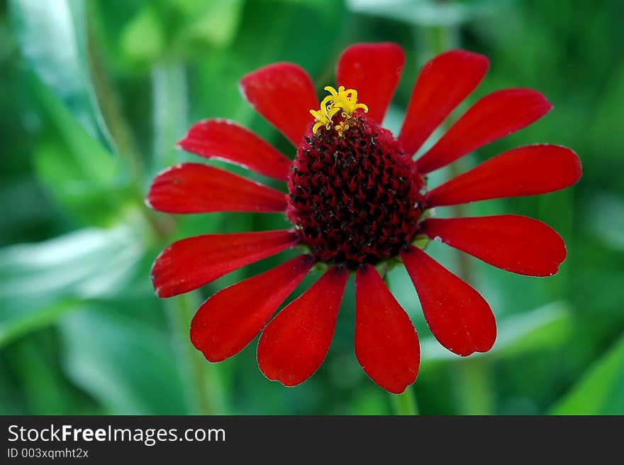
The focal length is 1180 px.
In this image, is the red flower seen at [357, 214] over 70 mm away from the camera? True or false?
=> true
Estimate how far the flower disc florets seen at [354, 194] lies from the red flower seen at [357, 214] in the physical scene. No need to be exact.
=> approximately 3 mm
Distance of the flower disc florets seen at [354, 194] from the lens? No need to be exact.
=> approximately 168 mm
How distant is the red petal seen at [512, 175] from the point at [464, 77]? No need to be exact.
=> approximately 19 mm
What's the depth of the red petal seen at [512, 175] in this frame? No need to be exact.
=> approximately 163 mm
What's the length of the vector from the point at [271, 25] to the point at [444, 92]? No need to be exact.
=> approximately 65 mm
